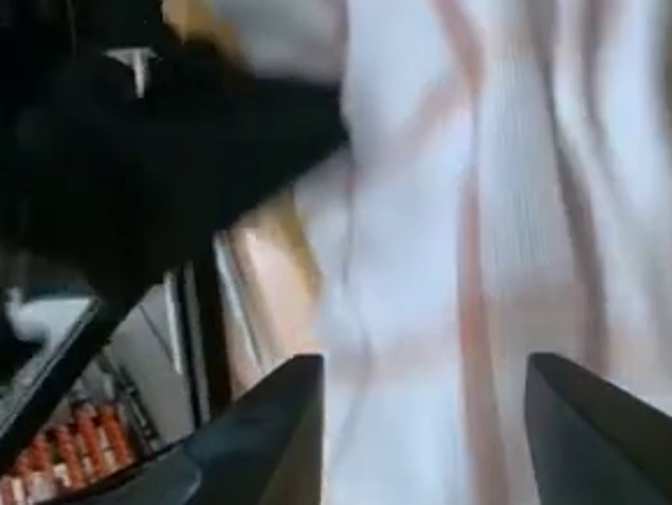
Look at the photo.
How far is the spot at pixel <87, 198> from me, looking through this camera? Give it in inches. Maybe 8.1 in.
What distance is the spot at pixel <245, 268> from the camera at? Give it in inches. Around 19.1 in.
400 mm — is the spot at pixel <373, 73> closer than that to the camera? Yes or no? Yes.
